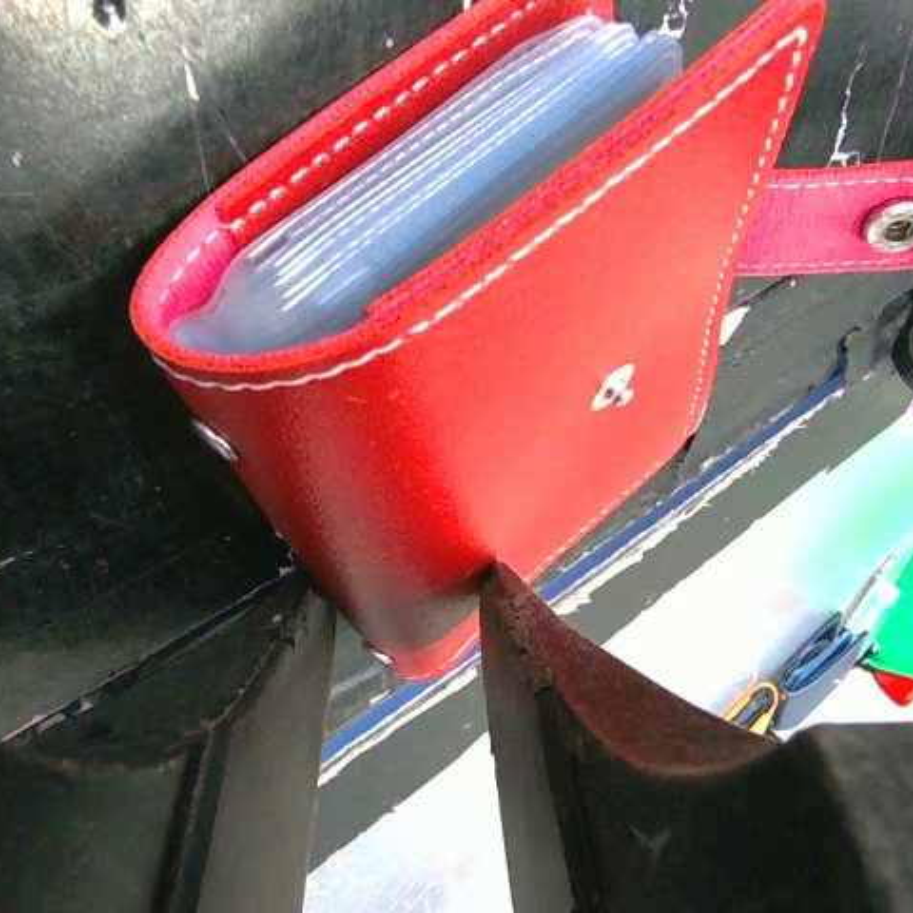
- How far left/right must the TCP travel to sit in line with the metal snap stud at column 900, row 223 (mm)?
- 77 millimetres right
- whats the distance gripper tips -> the card holder at column 436, row 438
I need it in mm.
- ~61 millimetres
- Tell me the along-axis distance from the gripper's tips to the metal snap stud at column 900, row 223. I need it in mm.
- ~26 millimetres
